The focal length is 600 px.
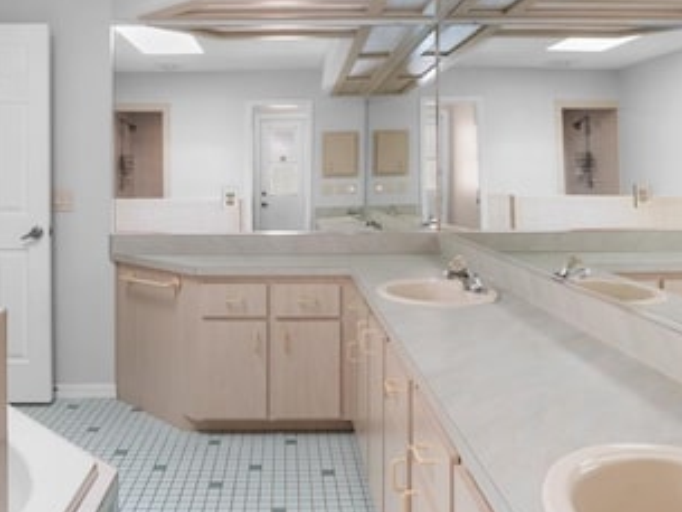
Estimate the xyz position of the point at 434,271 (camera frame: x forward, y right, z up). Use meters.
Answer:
(2.85, 0.42, -0.05)

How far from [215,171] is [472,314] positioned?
1.88 m

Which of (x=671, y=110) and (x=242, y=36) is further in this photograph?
(x=242, y=36)

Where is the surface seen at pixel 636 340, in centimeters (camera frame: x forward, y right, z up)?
(153, 69, -19)

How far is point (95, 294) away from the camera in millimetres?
3388

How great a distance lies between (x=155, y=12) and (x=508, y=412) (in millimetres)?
2722

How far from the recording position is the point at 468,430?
3.71 ft

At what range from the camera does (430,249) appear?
335 centimetres

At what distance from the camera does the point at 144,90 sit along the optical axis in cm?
325

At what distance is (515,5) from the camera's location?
233 centimetres

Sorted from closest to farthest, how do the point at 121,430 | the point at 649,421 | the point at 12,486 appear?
the point at 649,421, the point at 12,486, the point at 121,430

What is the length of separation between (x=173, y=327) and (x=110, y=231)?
27.6 inches

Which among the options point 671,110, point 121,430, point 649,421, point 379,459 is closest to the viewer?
point 649,421

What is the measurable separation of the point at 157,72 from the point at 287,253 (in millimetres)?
1268

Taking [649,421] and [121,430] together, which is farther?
[121,430]

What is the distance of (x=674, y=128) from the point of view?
4.87 ft

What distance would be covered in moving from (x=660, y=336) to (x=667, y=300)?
114mm

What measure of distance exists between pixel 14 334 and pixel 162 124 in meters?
1.39

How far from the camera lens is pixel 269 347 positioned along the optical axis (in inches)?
118

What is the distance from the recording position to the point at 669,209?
156 centimetres

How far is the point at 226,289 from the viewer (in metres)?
2.94

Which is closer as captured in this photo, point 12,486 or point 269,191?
point 12,486

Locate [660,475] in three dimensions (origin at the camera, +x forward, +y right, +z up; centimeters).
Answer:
(100, 47, -32)
